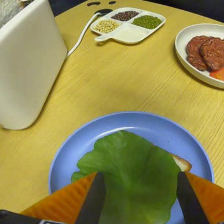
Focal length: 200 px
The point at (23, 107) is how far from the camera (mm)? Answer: 277
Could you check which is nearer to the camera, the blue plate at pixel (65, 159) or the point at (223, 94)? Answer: blue plate at pixel (65, 159)
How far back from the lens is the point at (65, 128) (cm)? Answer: 30.0
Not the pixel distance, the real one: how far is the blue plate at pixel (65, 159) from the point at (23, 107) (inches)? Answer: 4.4
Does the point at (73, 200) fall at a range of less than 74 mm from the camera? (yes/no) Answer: no
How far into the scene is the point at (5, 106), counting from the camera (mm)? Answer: 251
